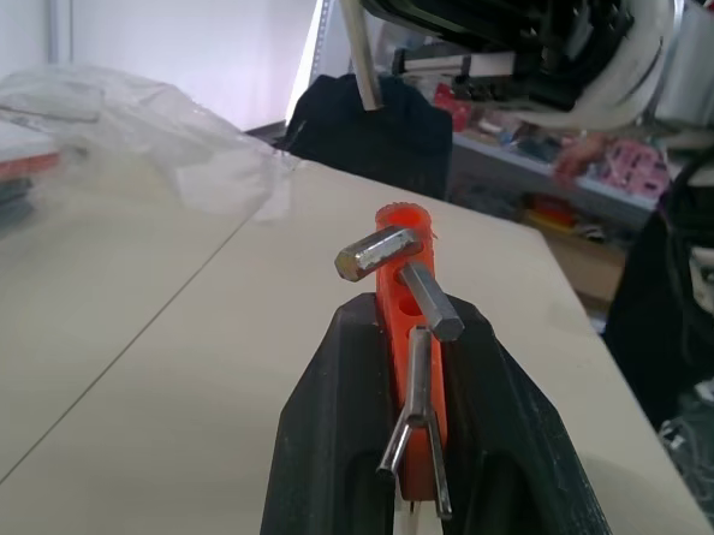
ok so pixel <161, 319> and pixel <447, 474>, which one is further away from the camera in this shot
Pixel <161, 319>
Depth-wise, how much farther is pixel <194, 332> than pixel <416, 283>, in metres?
0.242 m
Between pixel <29, 47> and pixel <622, 111>, which is nearer the lens?
Pixel <622, 111>
How far back from the lens is pixel <488, 398>, in metres?
0.063 m
How far off is pixel <447, 474> from pixel <194, 332>, in metres?
0.280 m
Estimate the real-world distance between pixel <488, 398> and pixel <29, 47>. Answer in metres.
1.012 m
